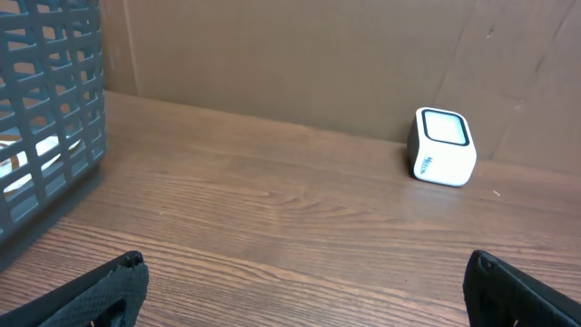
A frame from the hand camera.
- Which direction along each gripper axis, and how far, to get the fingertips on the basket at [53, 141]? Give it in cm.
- Go 22.7 centimetres to the left, 3.0 centimetres down and 18.7 centimetres forward.
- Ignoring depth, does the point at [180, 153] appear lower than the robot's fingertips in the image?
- No.
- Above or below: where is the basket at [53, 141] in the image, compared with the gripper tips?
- In the image, the basket at [53, 141] is above the gripper tips.
